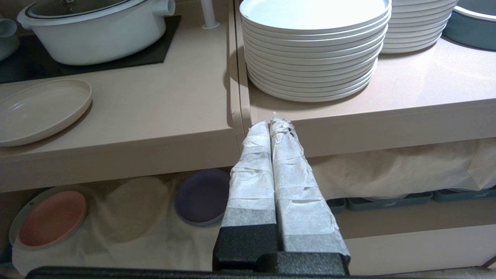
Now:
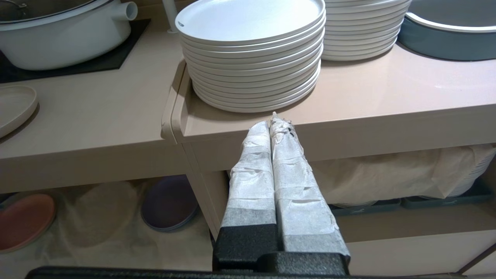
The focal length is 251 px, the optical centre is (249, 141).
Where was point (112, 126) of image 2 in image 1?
[173, 117]
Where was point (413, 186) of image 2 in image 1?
[447, 178]
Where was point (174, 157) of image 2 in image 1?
[234, 147]
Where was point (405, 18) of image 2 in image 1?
[453, 12]
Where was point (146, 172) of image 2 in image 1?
[203, 162]
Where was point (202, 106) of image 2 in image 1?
[260, 95]
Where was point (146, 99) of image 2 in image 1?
[201, 91]
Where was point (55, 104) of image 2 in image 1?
[107, 96]
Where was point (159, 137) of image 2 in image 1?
[226, 126]
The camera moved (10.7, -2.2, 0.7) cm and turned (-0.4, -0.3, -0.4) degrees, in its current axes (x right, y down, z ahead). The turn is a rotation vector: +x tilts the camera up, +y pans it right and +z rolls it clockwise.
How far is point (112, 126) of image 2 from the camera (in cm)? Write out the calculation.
In image 1: (173, 117)
Lens distortion: small
With the camera's turn undone = (173, 117) rotated by (0.4, 0.3, 0.4) degrees = (175, 115)
Parallax in x = 175 - 112 = 63 px
Pixels from centre = 175 - 249 = -74 px
Depth = (focal length * move right - pixels from centre * move ahead) / parallax = (251 * 10.7 - (-74) * 0.7) / 63 = (2685.7 - (-51.8)) / 63 = 2737.5 / 63 = 43.5 cm
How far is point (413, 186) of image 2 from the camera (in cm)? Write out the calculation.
In image 1: (447, 178)
Lens distortion: small
With the camera's turn undone = (447, 178) rotated by (0.4, 0.3, 0.4) degrees = (449, 178)
Parallax in x = 449 - 413 = 36 px
Pixels from centre = 449 - 249 = 200 px
Depth = (focal length * move right - pixels from centre * move ahead) / parallax = (251 * 10.7 - 200 * 0.7) / 36 = (2685.7 - 140) / 36 = 2545.7 / 36 = 70.7 cm
